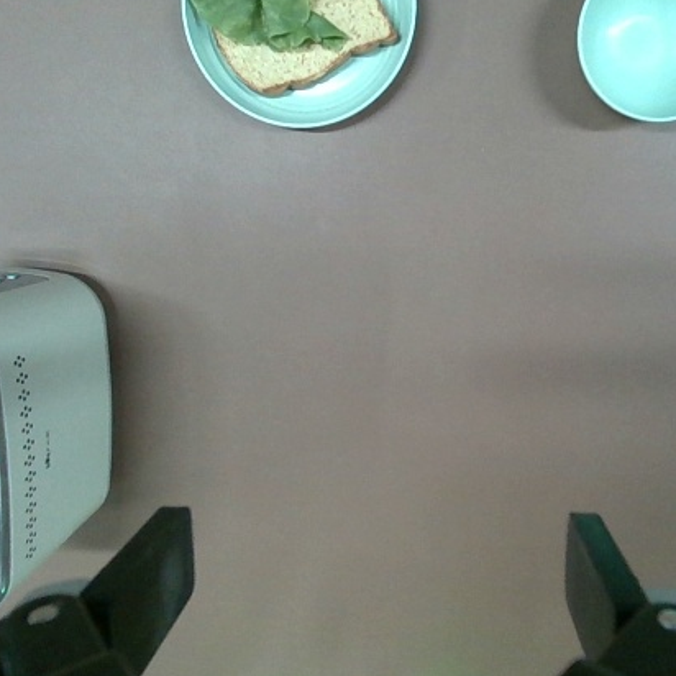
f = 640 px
**Tool tip moves 50 centimetres along its heading. Still short of the toaster at (0, 402) afterwards?**
no

**How far across, left or right, is the toaster at (0, 402) from the jaws in cm? Round it. Don't use digits.**
left twenty-nine centimetres

